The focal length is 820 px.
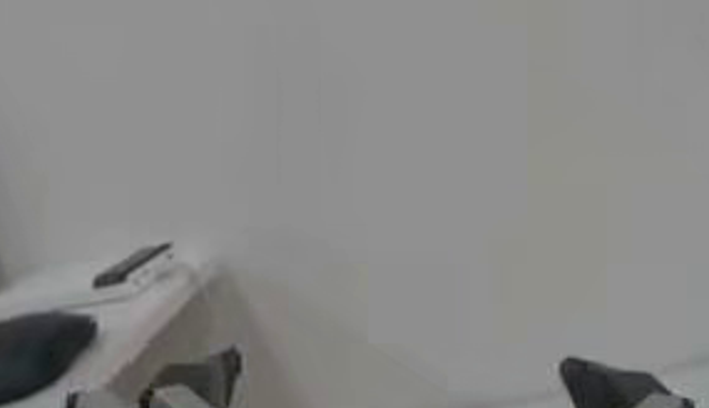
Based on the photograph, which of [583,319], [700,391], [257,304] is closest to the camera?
[700,391]

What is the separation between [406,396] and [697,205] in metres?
0.311

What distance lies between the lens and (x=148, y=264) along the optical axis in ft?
2.342

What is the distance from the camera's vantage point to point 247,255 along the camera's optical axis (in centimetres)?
76.8

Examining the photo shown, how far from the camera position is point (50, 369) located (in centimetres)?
53.8

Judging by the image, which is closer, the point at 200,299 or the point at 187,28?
the point at 187,28

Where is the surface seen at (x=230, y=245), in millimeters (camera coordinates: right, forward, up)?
(-116, 769, -37)

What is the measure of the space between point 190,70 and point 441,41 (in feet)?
0.750

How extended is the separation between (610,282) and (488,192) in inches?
5.15

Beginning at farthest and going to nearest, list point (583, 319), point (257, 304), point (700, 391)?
point (257, 304), point (583, 319), point (700, 391)

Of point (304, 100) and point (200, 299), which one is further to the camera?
point (200, 299)

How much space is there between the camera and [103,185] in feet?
2.565

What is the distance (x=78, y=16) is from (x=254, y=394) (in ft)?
1.284

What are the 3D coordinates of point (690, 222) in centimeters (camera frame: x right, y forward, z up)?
(28.3, 68.5, -1.5)

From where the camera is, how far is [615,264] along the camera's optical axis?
2.309ft

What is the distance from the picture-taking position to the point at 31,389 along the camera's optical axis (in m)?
0.526

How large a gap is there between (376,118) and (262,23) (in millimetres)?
131

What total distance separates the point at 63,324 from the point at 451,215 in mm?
332

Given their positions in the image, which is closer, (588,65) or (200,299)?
(588,65)

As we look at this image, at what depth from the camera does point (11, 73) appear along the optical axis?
77.5cm

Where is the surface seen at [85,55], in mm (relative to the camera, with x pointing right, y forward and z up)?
(-249, 756, 137)

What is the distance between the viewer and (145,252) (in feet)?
2.432

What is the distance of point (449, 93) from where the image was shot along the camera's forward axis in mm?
699
